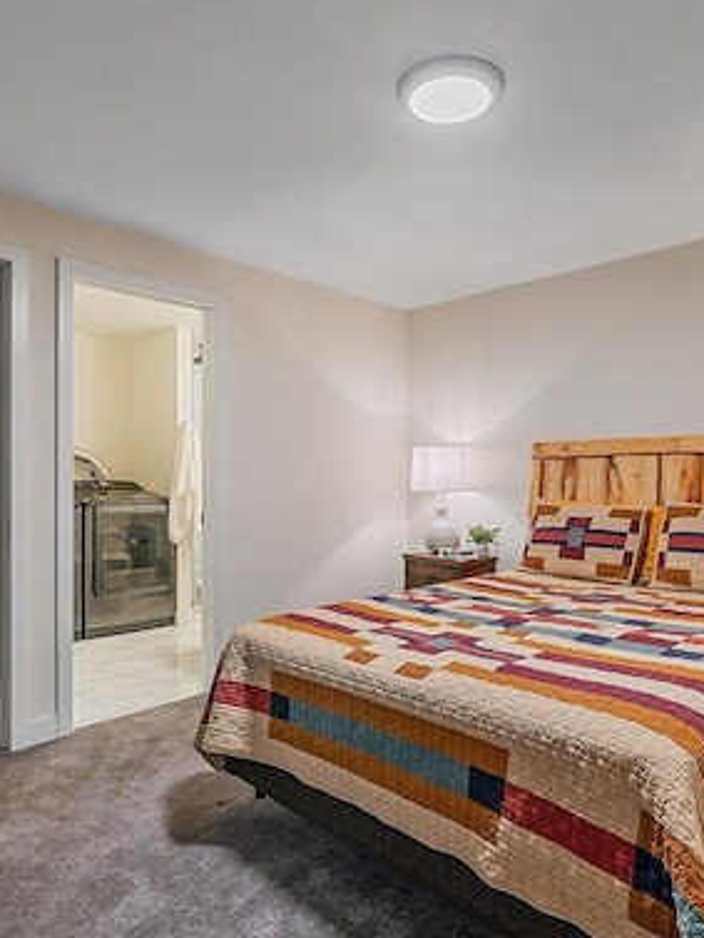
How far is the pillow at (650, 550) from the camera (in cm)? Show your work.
Edge pixels: (657, 505), (642, 585)
Real size: about 39.7 cm
Apparent size = sqrt((657 - 642)^2 + (585 - 505)^2) = 81 px
Focal length: about 650 px
Depth = focal length * real size / apparent size = 650 * 39.7 / 81 = 318.6 cm
